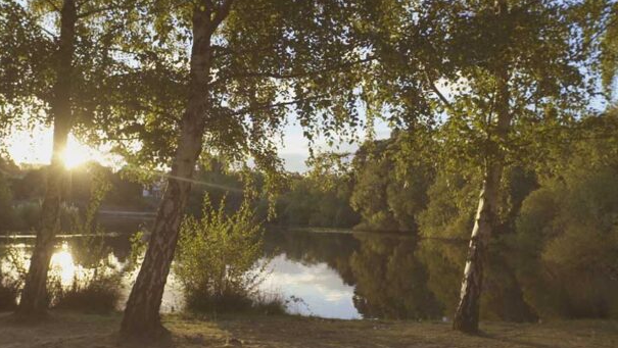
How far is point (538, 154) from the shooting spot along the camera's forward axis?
10506 millimetres

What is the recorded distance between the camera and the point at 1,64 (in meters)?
8.96

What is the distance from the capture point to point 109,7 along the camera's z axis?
33.4 feet

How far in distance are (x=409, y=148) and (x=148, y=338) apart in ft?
20.1

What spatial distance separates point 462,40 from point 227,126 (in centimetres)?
458

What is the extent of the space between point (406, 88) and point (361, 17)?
1654mm

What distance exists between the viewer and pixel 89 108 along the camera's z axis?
30.3ft

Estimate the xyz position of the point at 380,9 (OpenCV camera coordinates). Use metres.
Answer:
(1.32, -3.05, 9.81)

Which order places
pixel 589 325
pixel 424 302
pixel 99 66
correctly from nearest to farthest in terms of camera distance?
pixel 99 66 → pixel 589 325 → pixel 424 302

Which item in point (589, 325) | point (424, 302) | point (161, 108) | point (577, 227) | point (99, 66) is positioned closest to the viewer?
point (99, 66)

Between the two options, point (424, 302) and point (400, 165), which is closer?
point (400, 165)

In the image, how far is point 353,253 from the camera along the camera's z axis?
44.2 metres

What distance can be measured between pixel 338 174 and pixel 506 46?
434cm

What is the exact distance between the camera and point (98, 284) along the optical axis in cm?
1380

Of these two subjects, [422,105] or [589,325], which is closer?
[422,105]

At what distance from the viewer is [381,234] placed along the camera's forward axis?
6900cm

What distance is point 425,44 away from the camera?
8.71m

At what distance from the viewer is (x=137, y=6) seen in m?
9.71

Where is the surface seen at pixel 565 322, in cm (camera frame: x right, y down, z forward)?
(656, 382, 1357)

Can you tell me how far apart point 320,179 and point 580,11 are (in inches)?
239

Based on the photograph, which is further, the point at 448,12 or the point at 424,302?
the point at 424,302

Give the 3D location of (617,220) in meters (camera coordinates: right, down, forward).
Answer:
(18.98, 2.90, 32.85)

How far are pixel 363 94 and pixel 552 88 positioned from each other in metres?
3.47
